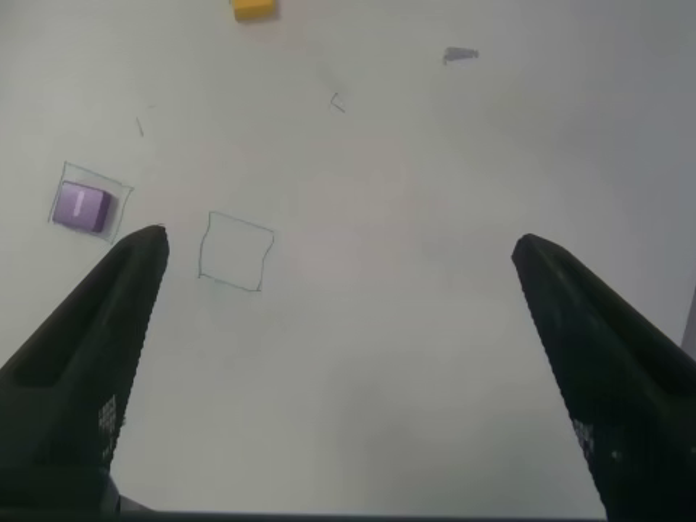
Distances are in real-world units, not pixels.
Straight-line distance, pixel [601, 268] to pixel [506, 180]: 10.3 centimetres.
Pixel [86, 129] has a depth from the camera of 32.6 centimetres.
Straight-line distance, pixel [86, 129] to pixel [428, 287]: 27.9 centimetres.
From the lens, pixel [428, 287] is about 36.5 centimetres away.
